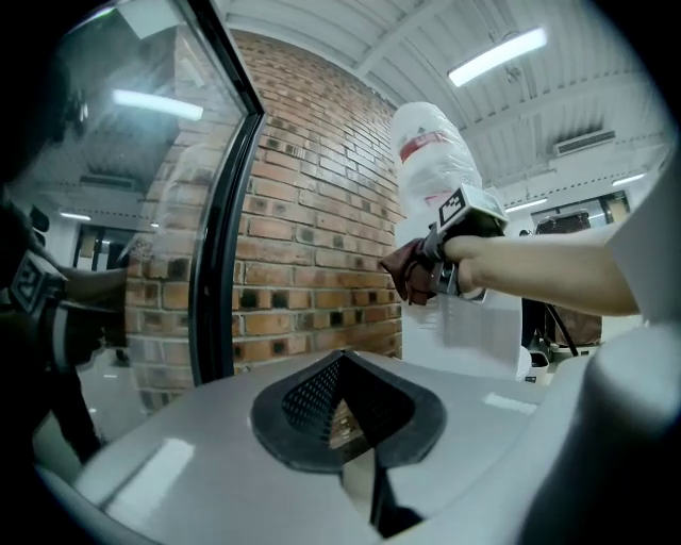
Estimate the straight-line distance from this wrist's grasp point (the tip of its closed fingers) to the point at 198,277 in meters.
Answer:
0.20

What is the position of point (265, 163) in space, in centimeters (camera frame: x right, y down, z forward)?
(-22.0, -32.0, 40.3)

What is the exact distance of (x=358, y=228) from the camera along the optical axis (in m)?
0.57

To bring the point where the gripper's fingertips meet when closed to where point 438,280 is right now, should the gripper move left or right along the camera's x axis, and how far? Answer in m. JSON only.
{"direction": "right", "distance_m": 0.141}

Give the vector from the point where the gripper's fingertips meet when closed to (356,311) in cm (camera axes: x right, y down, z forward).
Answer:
(4.9, 7.9, 40.9)

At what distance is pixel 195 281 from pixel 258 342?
0.775 ft

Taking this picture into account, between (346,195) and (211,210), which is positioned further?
(346,195)

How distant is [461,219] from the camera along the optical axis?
17.7 centimetres

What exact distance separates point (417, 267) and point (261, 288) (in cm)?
35.7

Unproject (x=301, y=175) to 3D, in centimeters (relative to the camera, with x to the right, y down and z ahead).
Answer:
(-12.2, -30.9, 46.9)

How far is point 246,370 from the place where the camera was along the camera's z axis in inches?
12.25

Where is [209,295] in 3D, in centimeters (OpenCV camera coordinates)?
(-16.9, 3.2, 17.5)

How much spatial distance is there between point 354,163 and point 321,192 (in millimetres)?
267

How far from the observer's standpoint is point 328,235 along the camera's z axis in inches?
19.51

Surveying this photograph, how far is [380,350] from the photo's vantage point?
1.828ft

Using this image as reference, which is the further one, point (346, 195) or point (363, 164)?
point (363, 164)

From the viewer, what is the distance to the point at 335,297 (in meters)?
0.48

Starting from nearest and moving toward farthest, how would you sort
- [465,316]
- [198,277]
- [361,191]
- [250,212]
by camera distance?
[198,277]
[465,316]
[250,212]
[361,191]

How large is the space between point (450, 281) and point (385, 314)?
421mm

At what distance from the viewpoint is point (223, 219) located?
0.656 ft

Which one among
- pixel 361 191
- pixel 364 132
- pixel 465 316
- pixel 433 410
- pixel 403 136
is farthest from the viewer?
pixel 364 132

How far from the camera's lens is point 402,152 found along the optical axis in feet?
1.49

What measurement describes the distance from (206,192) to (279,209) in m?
0.25

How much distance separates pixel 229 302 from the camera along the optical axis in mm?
193

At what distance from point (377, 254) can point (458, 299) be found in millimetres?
355

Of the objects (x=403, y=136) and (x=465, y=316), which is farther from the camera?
(x=403, y=136)

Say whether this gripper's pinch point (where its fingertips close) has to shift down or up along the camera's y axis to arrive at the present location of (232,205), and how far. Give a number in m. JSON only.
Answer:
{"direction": "up", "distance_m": 0.152}
